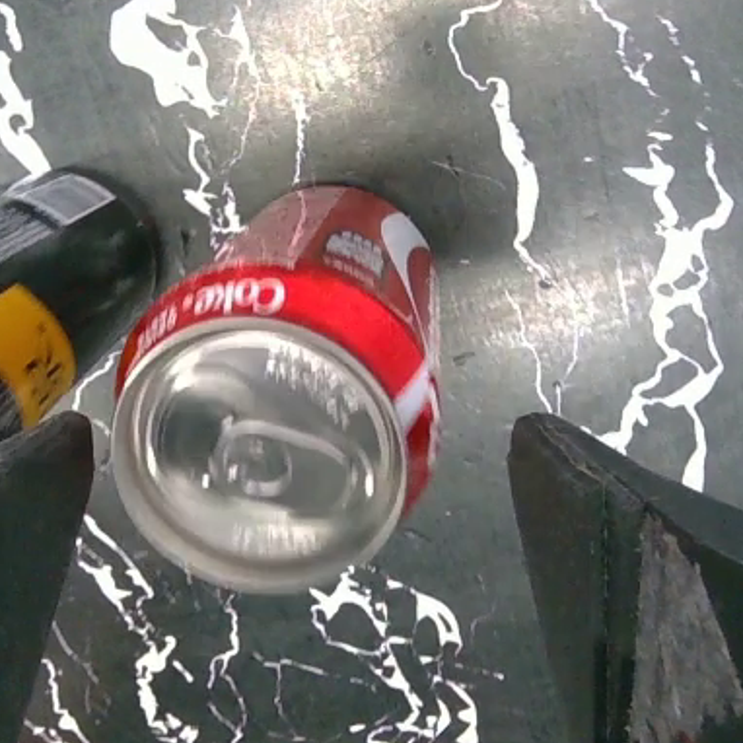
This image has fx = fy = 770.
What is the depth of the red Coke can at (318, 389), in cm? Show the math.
Physical size: about 5.8 cm
Edge pixels: (117, 389), (436, 389)
Apparent size = 436 - 117 = 319 px
Distance from the camera = focal length * physical size / apparent size = 770 * 5.8 / 319 = 14.0 cm
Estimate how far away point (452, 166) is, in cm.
22.7
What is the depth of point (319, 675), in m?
0.300
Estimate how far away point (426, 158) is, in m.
0.227
